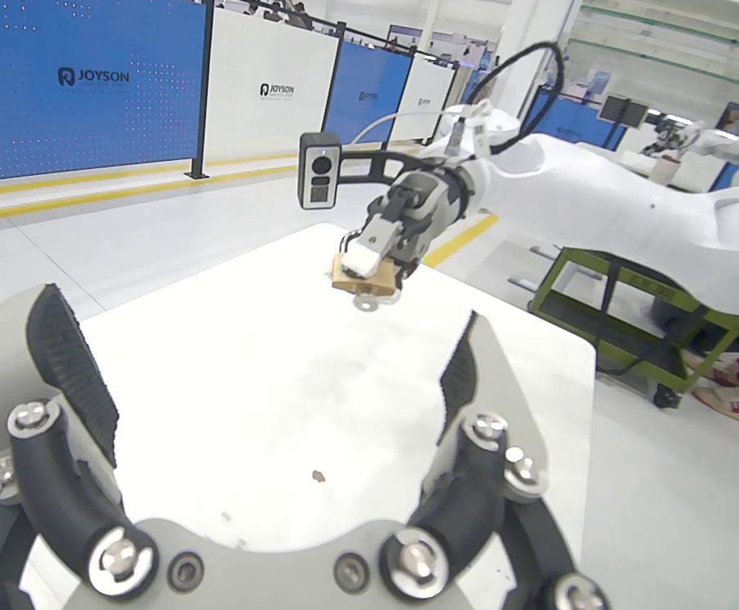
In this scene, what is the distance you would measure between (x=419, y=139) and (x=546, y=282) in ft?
13.117

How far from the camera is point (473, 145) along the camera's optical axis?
37.5cm

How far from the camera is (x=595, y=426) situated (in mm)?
1648

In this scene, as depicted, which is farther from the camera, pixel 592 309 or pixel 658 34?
pixel 658 34

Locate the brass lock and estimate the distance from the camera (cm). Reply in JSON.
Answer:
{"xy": [360, 286], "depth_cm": 28.5}

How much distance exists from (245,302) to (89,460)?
0.526 m

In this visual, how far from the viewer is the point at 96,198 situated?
6.164 feet

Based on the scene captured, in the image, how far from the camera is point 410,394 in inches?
20.99

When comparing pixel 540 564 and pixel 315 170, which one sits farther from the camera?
pixel 315 170

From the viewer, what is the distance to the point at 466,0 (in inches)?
202.17

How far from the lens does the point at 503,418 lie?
0.328 feet

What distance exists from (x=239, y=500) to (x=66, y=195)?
2241 mm

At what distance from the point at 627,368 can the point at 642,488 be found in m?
0.582

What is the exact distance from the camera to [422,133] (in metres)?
5.324

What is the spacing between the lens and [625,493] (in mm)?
1403

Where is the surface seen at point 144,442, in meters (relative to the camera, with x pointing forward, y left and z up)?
(0.343, 0.214, -0.135)

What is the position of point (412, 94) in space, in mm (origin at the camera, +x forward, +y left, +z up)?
(4623, -500, 2413)

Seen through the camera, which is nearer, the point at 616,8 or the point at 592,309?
the point at 592,309
